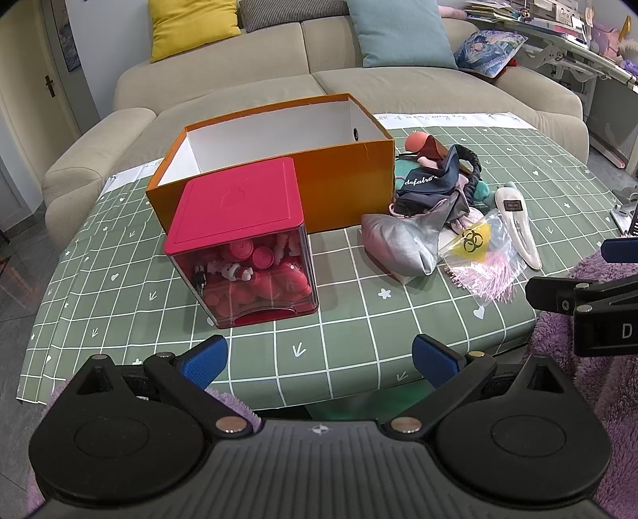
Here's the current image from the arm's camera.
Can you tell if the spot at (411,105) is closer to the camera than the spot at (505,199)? no
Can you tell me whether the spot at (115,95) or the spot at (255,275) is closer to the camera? the spot at (255,275)
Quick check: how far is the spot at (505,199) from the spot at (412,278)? about 18.4 cm
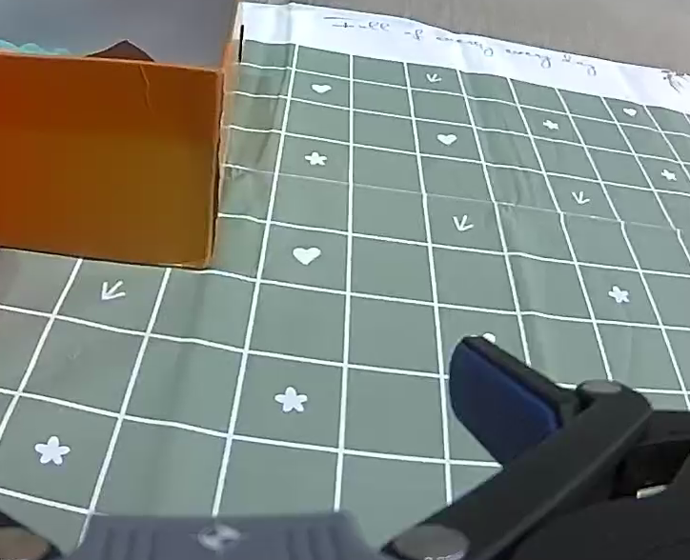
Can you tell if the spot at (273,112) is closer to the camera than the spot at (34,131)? no
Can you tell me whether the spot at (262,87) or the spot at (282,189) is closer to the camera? the spot at (282,189)
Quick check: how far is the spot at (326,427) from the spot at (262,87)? about 30.6 cm
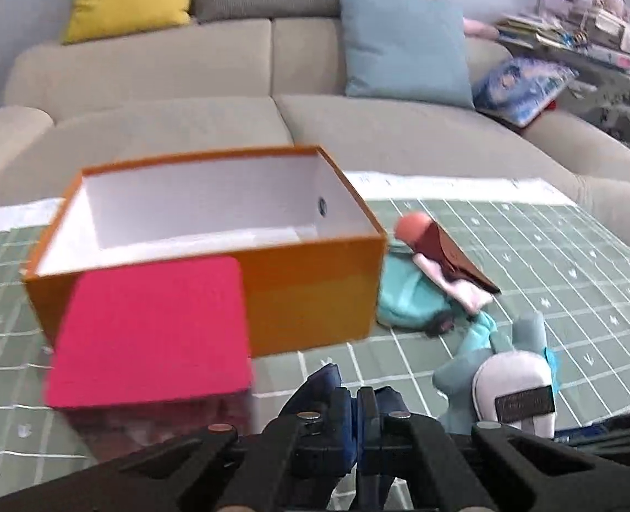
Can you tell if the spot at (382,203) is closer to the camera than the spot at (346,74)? yes
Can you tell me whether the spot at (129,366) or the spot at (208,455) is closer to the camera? the spot at (208,455)
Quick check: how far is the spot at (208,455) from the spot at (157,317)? about 16.8 cm
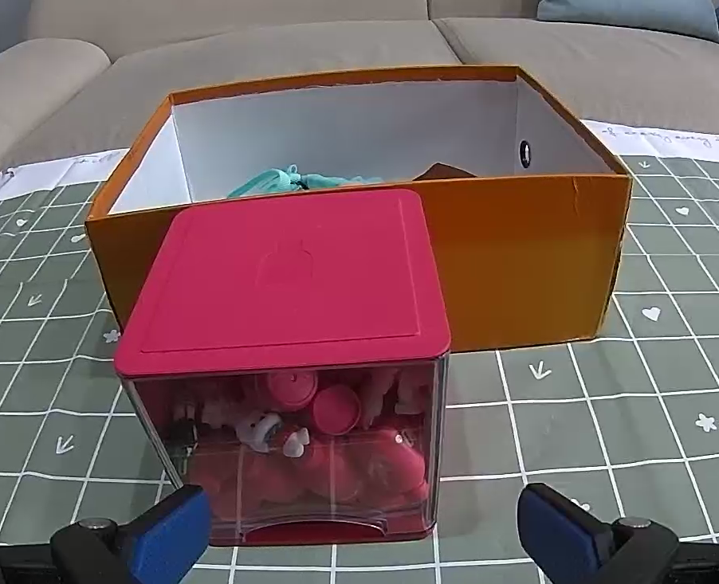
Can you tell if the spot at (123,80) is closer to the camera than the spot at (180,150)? no
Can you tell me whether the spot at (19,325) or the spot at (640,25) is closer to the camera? the spot at (19,325)
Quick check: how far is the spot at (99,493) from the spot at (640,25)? about 127.3 cm
